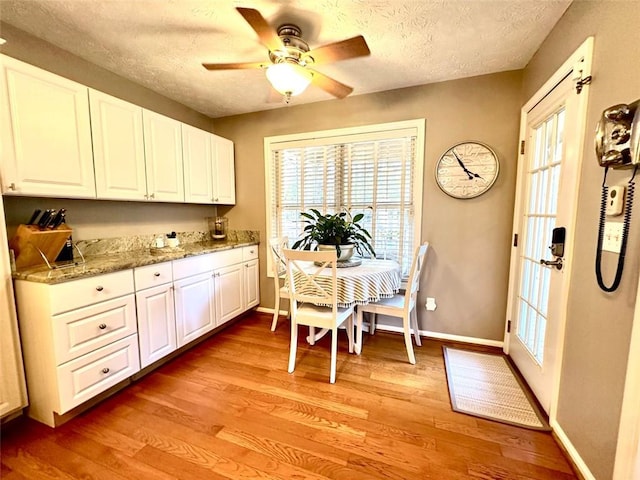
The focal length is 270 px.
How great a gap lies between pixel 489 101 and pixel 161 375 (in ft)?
11.7

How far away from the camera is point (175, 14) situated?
5.26 feet

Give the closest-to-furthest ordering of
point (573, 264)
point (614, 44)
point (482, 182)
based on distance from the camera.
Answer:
point (614, 44)
point (573, 264)
point (482, 182)

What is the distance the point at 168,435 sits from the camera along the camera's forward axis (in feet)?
5.01

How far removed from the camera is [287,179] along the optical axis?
123 inches

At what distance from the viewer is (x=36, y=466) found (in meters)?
1.34

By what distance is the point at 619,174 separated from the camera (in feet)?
3.61

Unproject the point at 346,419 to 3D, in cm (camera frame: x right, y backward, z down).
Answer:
(16, -163, 111)

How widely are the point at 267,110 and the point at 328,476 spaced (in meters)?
3.28

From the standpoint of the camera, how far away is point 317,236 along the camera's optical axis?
245cm

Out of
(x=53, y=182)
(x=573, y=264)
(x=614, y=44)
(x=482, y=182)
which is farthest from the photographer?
(x=482, y=182)

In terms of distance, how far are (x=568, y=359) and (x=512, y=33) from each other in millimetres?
2056

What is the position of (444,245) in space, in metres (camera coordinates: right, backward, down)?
(1.20, -2.56, 0.05)

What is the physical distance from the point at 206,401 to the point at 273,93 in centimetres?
227

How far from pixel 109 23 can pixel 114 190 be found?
3.56 feet

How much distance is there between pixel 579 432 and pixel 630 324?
70 centimetres

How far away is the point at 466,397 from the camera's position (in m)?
1.82

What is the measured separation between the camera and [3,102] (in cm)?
146

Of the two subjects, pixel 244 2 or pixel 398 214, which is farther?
pixel 398 214

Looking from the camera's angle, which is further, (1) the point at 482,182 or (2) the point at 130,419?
(1) the point at 482,182

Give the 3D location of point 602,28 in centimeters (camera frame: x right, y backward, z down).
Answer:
(131, -123, -98)

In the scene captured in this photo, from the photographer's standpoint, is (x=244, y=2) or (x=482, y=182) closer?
(x=244, y=2)

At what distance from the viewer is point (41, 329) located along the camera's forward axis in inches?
59.0
